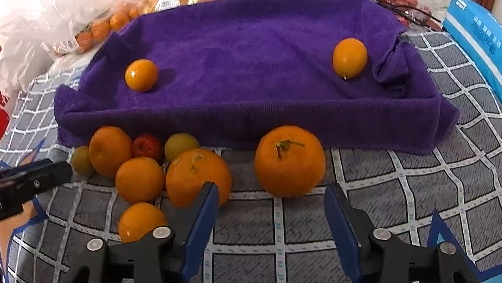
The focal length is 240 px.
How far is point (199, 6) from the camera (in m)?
0.279
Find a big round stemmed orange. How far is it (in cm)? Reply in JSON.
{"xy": [290, 161], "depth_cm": 12.4}
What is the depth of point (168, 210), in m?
0.141
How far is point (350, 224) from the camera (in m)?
0.079
